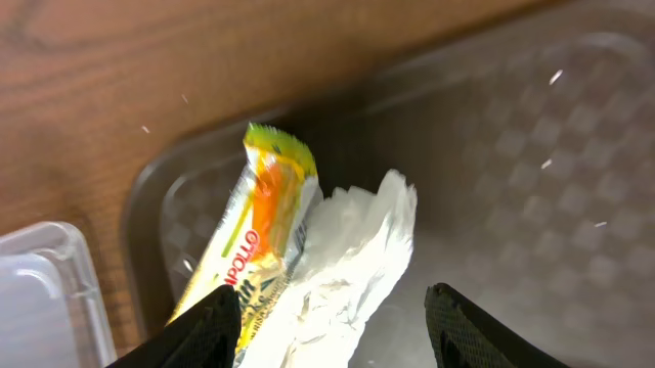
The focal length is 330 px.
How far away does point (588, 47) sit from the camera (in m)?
0.16

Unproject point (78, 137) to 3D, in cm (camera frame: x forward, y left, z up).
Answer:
(21.2, 16.2, 3.1)

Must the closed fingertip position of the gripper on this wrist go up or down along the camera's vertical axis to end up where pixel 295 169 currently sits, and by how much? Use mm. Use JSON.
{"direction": "up", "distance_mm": 41}

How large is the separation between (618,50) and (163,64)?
0.820 feet

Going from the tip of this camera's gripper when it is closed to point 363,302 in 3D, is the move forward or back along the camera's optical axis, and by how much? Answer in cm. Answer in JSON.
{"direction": "forward", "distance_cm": 6.2}

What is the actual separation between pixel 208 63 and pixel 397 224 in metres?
0.15

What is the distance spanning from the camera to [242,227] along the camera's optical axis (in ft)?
0.55

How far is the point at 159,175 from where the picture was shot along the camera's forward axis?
19.4cm

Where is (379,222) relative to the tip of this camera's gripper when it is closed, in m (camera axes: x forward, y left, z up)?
(0.061, -0.024, 0.016)

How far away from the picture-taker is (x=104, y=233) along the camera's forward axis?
20.2 cm

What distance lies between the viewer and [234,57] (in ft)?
0.65

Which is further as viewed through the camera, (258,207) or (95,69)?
(95,69)

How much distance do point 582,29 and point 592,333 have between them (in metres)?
0.15

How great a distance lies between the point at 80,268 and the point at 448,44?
25.0 cm

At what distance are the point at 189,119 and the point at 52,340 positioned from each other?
15.4cm

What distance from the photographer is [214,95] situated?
0.20m

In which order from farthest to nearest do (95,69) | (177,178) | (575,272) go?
(95,69), (177,178), (575,272)

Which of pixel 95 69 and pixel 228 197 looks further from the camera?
pixel 95 69

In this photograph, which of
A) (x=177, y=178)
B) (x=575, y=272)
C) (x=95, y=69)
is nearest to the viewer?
(x=575, y=272)

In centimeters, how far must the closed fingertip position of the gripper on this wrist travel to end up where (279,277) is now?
6.6

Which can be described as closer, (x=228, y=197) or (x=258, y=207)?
(x=258, y=207)

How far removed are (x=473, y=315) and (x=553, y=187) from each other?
0.12m

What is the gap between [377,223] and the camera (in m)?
0.16

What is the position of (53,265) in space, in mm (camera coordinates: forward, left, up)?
(199, 167, -49)

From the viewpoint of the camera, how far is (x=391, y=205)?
0.16m

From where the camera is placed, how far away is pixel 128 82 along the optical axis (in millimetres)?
209

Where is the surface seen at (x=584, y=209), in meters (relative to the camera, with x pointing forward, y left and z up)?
(0.159, -0.123, -0.012)
